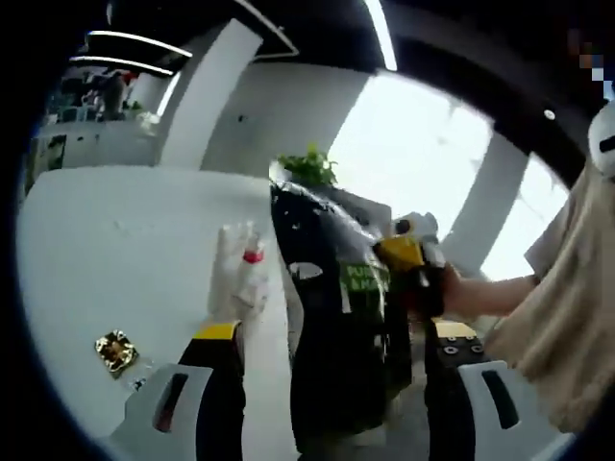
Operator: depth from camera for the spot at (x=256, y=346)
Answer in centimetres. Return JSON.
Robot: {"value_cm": 28.6}
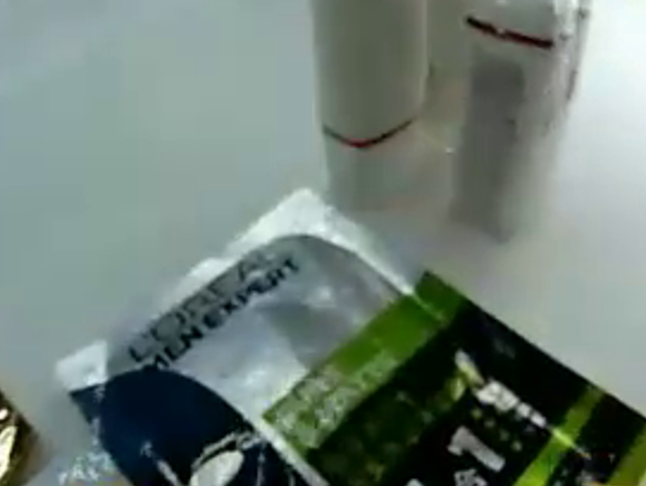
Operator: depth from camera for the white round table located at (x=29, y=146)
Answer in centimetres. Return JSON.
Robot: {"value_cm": 26.7}
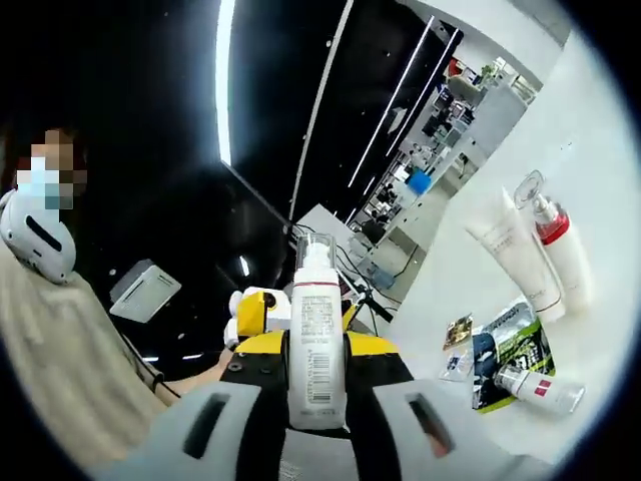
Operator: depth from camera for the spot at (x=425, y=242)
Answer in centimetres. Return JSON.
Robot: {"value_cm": 283.7}
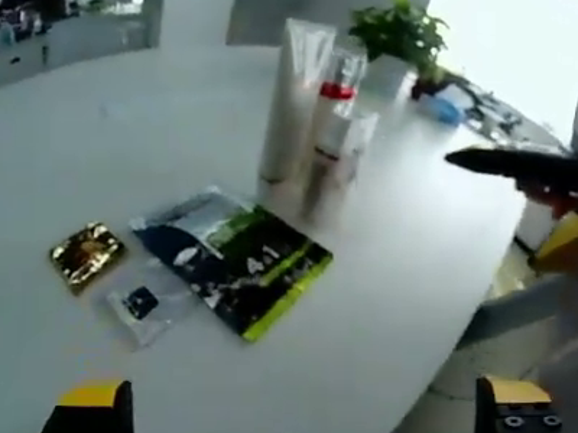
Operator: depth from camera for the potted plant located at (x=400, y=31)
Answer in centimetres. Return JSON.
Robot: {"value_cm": 80.9}
